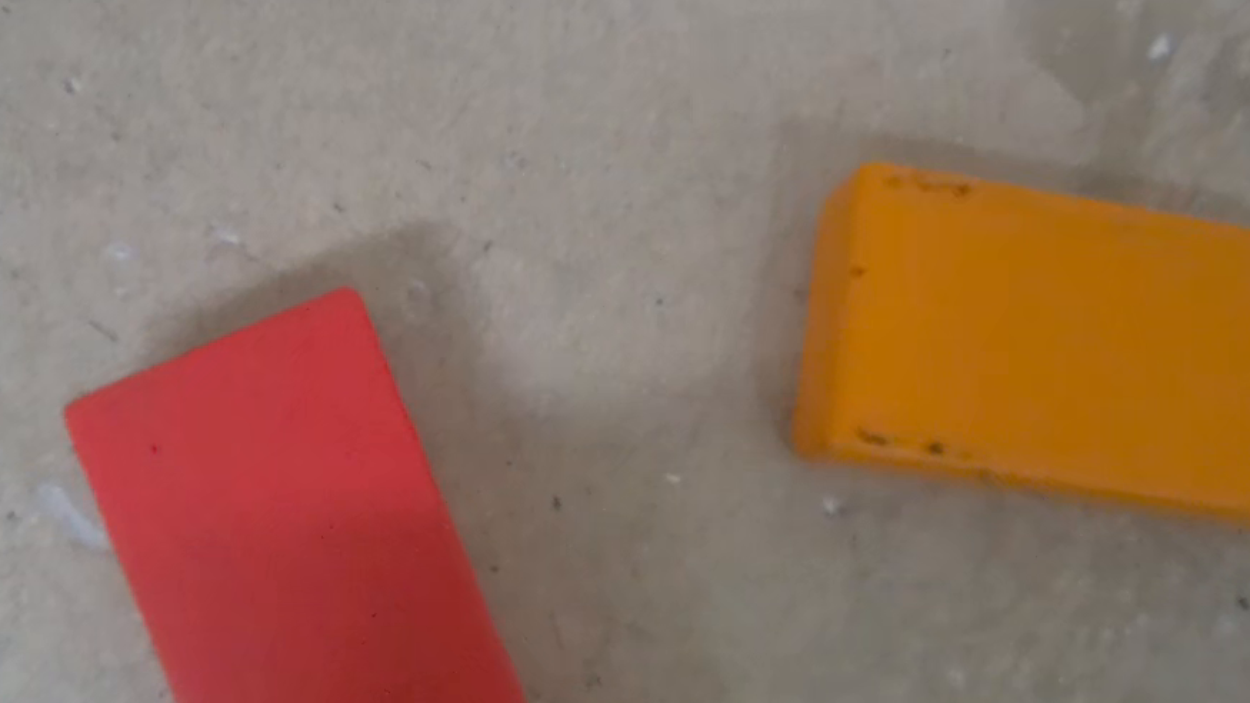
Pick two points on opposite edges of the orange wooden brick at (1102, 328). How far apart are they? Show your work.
Real span ≈ 2.8 cm
Endpoints: (1077, 493), (1121, 206)
Span in the image = sqrt((1121 - 1077)^2 + (493 - 206)^2) = 290 px
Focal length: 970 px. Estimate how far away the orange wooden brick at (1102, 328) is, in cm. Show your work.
Depth = focal length * real span / span in the image = 970 * 2.8 / 290 = 9.4 cm
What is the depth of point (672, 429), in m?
0.109
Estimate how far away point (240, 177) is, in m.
0.109
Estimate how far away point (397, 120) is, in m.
0.110
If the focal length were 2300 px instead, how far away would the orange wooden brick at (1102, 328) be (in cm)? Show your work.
Depth = focal length * real span / span in the image = 2300 * 2.8 / 290 = 22.2 cm
